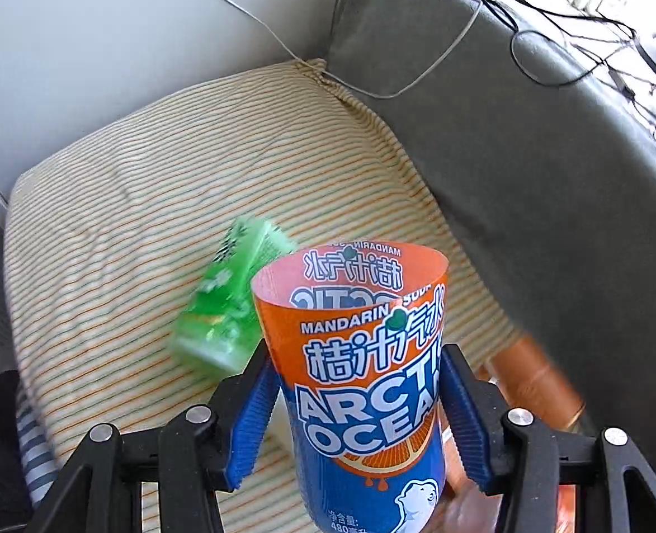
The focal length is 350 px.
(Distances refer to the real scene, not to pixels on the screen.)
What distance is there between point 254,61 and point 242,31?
59mm

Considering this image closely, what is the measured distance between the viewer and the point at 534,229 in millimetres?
288

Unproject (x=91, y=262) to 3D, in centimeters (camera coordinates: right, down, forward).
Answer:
(-23.2, -0.4, 28.0)

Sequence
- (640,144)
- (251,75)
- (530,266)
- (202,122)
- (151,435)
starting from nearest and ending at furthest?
(151,435) → (640,144) → (530,266) → (202,122) → (251,75)

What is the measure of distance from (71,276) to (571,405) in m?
0.453

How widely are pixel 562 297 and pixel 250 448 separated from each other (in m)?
0.325

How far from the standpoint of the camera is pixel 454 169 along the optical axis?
346 millimetres

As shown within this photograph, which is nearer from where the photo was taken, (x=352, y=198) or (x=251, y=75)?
(x=352, y=198)

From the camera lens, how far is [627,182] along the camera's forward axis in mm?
186

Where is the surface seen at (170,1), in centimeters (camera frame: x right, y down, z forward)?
(-20.9, -33.3, 30.8)

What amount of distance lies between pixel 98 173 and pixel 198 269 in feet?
0.638

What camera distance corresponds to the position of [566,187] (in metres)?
0.240

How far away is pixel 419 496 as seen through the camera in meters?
0.087

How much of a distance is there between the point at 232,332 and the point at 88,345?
6.07 inches

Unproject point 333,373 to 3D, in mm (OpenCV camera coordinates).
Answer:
(1, 25, 79)

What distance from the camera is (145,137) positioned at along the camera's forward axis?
0.360 meters

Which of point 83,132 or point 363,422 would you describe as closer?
point 363,422

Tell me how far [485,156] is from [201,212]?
0.286 meters

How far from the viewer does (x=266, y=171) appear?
0.352 meters

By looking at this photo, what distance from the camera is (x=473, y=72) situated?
27.0 centimetres

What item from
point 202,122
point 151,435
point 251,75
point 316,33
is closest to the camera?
point 151,435

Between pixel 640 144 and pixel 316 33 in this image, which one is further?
pixel 316 33

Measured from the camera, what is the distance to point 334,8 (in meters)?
0.433
